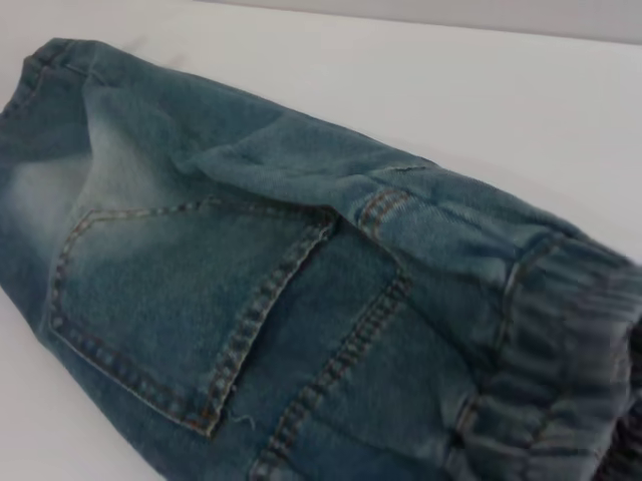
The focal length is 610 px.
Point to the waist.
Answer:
[562, 331]

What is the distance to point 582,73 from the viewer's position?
1.068ft

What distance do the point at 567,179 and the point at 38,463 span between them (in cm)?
28.0

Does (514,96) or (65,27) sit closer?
(514,96)

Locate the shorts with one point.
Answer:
[252, 281]

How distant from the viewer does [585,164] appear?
0.290 meters

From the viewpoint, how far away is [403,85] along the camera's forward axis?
0.365 metres

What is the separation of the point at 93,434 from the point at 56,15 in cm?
45.7

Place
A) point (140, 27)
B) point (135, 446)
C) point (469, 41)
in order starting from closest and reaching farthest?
point (135, 446)
point (469, 41)
point (140, 27)

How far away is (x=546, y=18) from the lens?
0.346 metres

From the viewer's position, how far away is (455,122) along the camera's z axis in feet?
1.092

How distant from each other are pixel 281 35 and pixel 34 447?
0.307 meters

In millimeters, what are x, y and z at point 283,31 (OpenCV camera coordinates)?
(-32, -153, 444)

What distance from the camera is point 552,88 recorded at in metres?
0.326

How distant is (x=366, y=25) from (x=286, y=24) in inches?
2.63

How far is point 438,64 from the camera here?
14.42 inches

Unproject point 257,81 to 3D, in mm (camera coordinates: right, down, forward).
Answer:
(-48, -110, 416)

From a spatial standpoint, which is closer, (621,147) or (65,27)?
(621,147)

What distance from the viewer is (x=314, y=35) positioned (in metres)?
0.427
